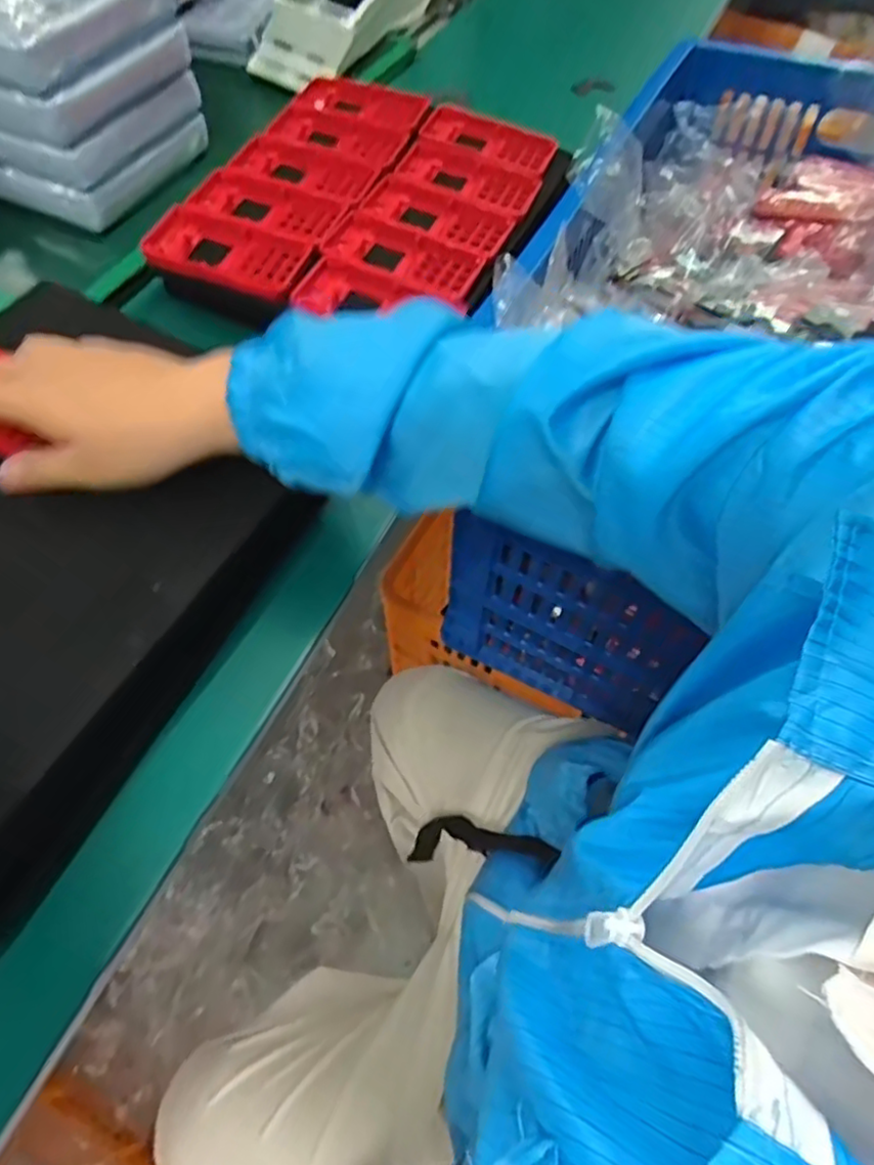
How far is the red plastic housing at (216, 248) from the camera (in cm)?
53.0
